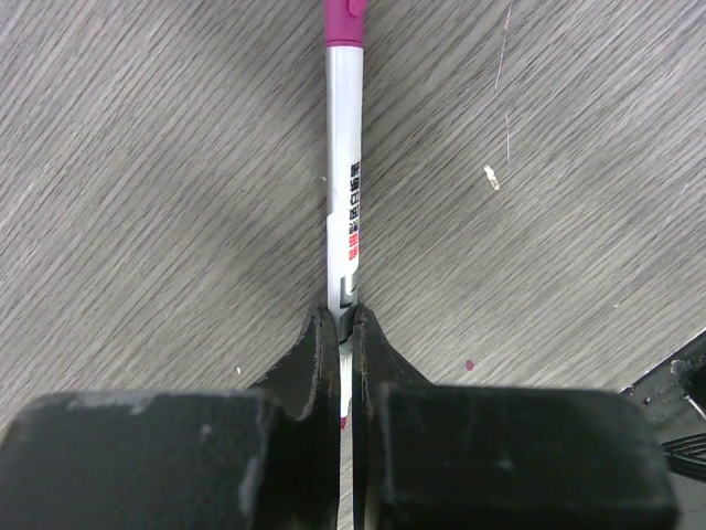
the spot at (298, 54) distance from lens ... 5.0 in
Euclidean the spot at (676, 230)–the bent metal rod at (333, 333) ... not in frame
real distance the spot at (528, 305) to the spot at (78, 309) ... 6.2 in
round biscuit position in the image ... round biscuit not visible
